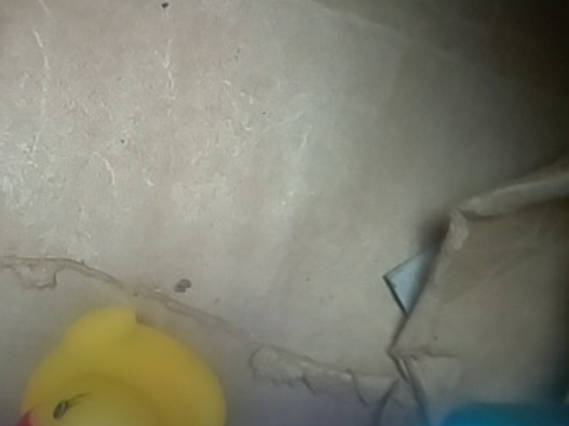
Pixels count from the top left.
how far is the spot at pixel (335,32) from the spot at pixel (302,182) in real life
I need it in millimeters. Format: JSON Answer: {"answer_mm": 30}
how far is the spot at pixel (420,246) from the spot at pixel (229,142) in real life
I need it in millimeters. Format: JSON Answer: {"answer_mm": 42}
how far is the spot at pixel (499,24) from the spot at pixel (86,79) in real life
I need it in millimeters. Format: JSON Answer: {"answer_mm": 82}
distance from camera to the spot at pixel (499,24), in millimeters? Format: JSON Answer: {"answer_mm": 119}
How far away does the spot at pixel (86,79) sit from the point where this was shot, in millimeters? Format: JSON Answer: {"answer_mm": 102}
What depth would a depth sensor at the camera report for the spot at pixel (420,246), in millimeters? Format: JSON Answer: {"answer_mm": 112}
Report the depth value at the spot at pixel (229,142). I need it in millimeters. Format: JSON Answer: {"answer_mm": 106}
